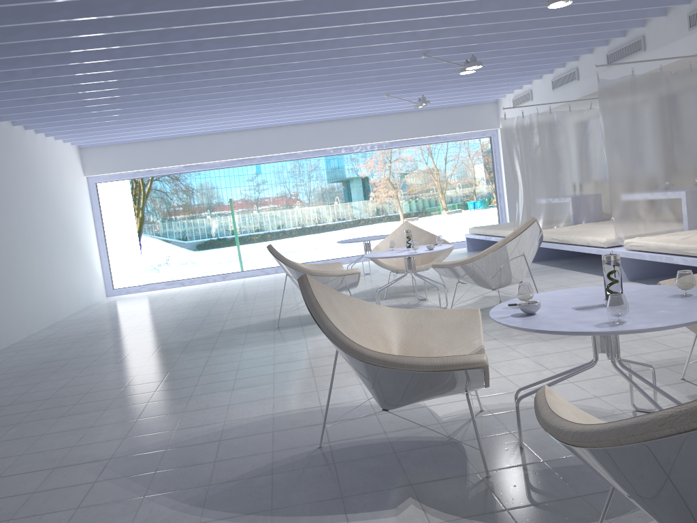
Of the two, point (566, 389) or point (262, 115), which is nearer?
point (566, 389)

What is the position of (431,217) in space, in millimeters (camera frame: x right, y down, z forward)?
(1698, -894, 12289)

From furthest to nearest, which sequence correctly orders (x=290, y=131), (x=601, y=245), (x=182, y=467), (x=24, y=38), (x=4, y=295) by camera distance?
(x=290, y=131), (x=4, y=295), (x=601, y=245), (x=24, y=38), (x=182, y=467)

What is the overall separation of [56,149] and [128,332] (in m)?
3.85

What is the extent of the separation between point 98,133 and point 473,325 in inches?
297

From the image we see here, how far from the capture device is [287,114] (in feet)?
29.5

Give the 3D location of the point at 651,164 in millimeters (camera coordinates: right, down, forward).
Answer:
(2781, -892, 5548)

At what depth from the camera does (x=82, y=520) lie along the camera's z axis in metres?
2.22

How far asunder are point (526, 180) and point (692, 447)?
6.98m

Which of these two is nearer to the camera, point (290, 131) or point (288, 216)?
point (290, 131)

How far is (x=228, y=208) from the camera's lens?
11787 mm

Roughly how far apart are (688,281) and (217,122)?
316 inches

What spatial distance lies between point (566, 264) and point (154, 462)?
5.68 m

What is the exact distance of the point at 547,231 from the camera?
717 centimetres

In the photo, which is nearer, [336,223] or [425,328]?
[425,328]

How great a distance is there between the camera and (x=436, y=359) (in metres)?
2.04

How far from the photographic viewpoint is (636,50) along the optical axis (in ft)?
21.1

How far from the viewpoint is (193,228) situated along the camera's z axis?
1174 centimetres

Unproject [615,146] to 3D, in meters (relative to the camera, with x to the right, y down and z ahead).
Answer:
(2.43, -1.04, 5.49)

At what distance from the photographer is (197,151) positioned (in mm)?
9917

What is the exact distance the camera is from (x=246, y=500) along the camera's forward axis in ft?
7.24

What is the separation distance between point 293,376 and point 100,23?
286 centimetres

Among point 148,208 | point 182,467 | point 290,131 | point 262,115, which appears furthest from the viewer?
point 148,208
